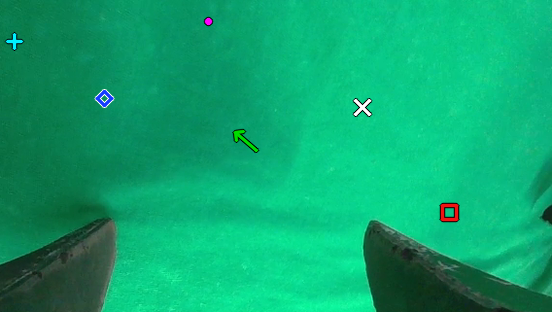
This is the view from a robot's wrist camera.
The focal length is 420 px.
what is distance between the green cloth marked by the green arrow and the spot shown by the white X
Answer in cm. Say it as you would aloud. six centimetres
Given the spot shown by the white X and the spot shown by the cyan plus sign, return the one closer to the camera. the spot shown by the cyan plus sign
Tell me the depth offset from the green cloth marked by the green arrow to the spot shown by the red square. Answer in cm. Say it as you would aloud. eleven centimetres
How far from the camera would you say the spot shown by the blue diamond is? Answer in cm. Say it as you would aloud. thirteen centimetres
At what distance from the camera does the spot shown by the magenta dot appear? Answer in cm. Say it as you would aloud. fourteen centimetres
